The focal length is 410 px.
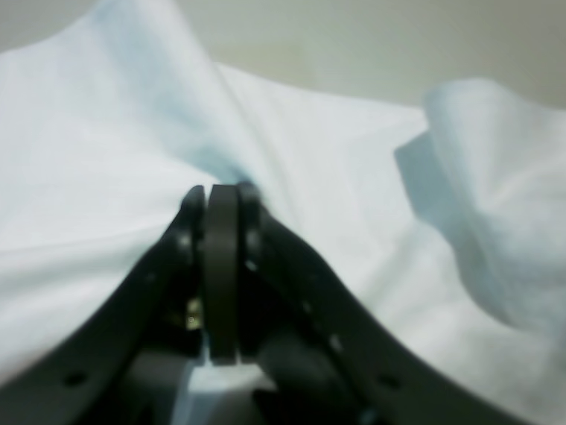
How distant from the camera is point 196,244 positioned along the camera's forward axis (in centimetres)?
9.5

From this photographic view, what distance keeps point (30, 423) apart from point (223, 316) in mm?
52

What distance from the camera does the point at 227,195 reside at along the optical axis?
0.104 m

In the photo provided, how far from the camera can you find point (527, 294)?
140 mm

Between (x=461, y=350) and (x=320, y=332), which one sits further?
(x=461, y=350)

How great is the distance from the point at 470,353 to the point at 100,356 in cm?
12.8

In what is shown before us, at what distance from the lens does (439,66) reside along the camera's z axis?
206mm

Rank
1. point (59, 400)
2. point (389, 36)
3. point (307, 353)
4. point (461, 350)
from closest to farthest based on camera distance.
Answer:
point (59, 400) → point (307, 353) → point (461, 350) → point (389, 36)

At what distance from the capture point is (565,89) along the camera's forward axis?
20.4cm

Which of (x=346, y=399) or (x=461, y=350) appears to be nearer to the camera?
(x=346, y=399)

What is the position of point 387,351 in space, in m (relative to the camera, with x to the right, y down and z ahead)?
(0.017, 0.022, 0.065)

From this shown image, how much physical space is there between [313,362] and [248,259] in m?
0.032

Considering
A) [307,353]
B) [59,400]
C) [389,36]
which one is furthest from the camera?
[389,36]

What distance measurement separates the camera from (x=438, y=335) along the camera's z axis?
0.150 meters

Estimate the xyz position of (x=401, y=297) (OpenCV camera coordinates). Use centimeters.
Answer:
(4.5, 3.2, 15.6)

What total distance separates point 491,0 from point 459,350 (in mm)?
178

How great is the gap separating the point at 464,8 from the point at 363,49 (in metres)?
0.058

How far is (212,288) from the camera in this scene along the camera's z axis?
0.093 metres

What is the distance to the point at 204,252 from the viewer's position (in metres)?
0.094

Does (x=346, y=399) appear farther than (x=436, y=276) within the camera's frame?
No

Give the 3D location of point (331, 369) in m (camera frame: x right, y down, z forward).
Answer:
(0.007, 0.025, 0.064)

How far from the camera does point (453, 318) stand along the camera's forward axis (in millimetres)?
153

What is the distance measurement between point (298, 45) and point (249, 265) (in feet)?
0.486
